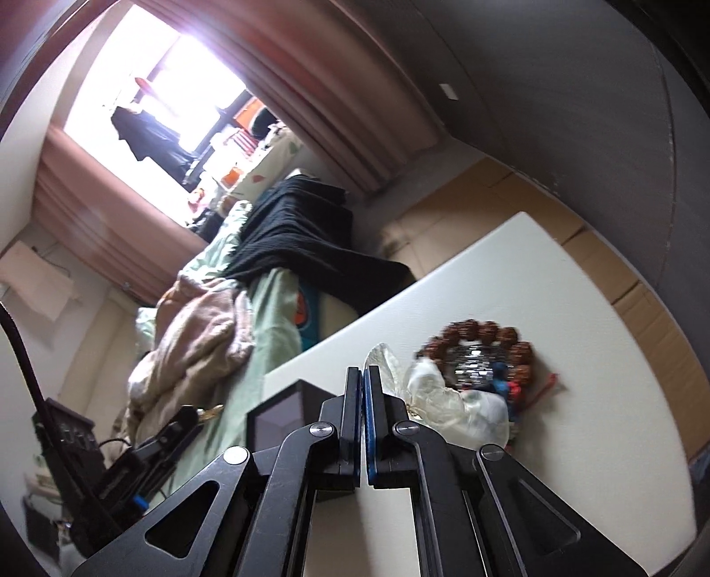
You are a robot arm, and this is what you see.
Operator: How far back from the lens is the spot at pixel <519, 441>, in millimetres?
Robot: 147mm.
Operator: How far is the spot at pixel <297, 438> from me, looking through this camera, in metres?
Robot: The spot at pixel <297, 438> sits about 0.072m away.
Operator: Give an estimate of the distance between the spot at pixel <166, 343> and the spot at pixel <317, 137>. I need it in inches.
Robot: About 46.5in, straight-line.
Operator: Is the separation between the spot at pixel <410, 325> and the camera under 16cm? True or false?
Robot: false
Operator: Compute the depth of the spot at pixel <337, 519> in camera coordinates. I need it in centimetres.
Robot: 19.6cm, roughly.
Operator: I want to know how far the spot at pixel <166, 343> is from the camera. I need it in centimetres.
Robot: Its depth is about 55.9cm.
